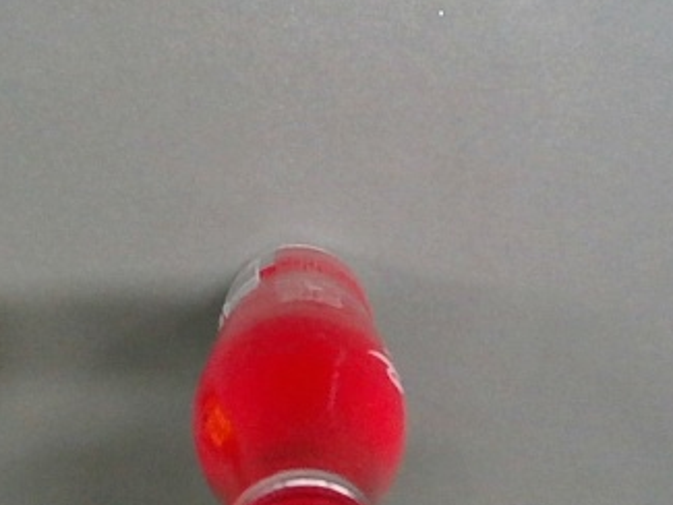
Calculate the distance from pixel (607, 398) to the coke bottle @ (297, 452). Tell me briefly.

The Euclidean distance from pixel (607, 398) to the coke bottle @ (297, 452) measures 19.9 centimetres.

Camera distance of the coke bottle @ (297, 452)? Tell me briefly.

Looking through the camera, the coke bottle @ (297, 452) is about 14.5 centimetres away.

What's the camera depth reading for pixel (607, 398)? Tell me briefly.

Pixel (607, 398) has a depth from the camera of 30.8 centimetres.

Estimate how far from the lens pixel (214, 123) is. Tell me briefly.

Pixel (214, 123) has a depth from the camera of 28.0 centimetres.

